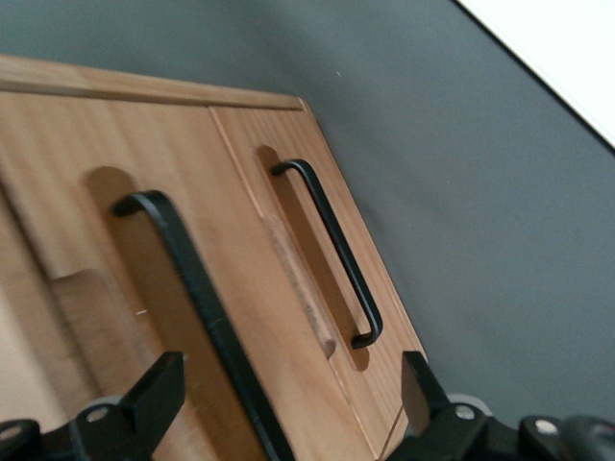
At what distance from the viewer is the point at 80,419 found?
0.095m

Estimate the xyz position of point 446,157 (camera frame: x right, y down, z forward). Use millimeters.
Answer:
(132, -72, 362)

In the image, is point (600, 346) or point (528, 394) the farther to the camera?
point (528, 394)

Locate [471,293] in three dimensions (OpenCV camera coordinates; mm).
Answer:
(166, 65, 385)

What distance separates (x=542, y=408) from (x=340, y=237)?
0.971ft

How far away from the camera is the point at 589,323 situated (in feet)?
1.122

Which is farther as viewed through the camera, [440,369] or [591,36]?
[440,369]

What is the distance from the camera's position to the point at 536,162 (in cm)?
32.8

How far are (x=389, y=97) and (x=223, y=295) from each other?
0.864ft

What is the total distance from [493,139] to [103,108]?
0.314 metres

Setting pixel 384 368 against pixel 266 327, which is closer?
pixel 266 327

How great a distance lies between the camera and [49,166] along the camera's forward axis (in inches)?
6.57

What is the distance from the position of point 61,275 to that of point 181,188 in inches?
3.38

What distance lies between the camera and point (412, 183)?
1.257ft

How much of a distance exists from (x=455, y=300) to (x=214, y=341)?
0.303 metres

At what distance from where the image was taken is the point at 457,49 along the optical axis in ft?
1.090

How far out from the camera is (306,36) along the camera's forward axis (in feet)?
1.289

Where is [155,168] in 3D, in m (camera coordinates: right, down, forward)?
(-0.091, -0.036, 0.214)

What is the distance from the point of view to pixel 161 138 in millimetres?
225

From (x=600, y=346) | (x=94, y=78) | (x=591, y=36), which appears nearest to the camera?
(x=94, y=78)

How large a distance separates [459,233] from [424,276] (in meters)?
0.061

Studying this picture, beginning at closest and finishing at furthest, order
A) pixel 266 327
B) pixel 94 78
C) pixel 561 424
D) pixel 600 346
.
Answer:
pixel 561 424
pixel 94 78
pixel 266 327
pixel 600 346

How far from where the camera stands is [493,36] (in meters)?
0.318
